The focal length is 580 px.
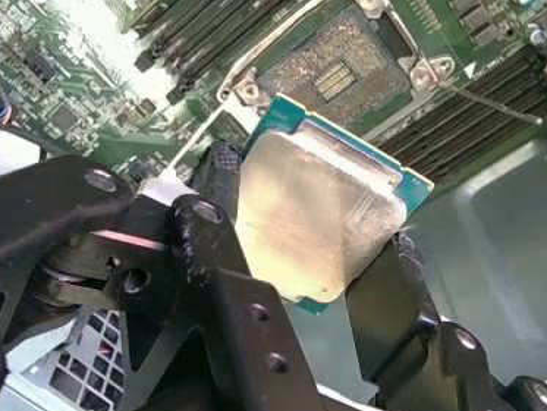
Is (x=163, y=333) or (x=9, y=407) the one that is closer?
(x=163, y=333)

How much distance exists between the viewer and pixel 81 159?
107 millimetres

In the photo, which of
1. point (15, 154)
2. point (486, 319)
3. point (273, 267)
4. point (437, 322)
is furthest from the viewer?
point (15, 154)

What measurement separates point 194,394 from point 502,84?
0.27 m

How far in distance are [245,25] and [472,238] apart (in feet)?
0.50

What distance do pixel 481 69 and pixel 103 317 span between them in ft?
0.87

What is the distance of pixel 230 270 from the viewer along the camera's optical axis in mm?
97

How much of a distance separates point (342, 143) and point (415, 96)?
0.570 ft

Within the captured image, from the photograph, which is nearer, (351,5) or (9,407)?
(351,5)

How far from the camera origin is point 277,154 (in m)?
0.14

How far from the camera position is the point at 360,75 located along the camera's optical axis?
0.959 feet

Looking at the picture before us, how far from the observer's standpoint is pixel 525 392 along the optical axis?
10.9cm

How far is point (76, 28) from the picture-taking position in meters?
0.28

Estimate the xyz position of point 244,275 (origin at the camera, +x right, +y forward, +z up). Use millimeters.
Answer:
(-5, 95, -11)

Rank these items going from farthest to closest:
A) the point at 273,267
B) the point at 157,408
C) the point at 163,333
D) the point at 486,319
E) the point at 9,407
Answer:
1. the point at 9,407
2. the point at 486,319
3. the point at 273,267
4. the point at 163,333
5. the point at 157,408

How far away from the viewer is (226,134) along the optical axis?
12.26 inches

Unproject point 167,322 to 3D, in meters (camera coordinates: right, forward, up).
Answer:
(-0.018, 0.098, -0.020)

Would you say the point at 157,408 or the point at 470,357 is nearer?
the point at 157,408

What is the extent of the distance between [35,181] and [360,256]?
8.4cm

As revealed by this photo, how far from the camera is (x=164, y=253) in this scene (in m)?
0.11

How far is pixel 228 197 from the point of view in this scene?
0.13 m

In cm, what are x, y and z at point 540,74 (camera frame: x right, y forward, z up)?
(12.8, 28.5, 6.3)

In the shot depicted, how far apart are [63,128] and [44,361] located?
127 mm
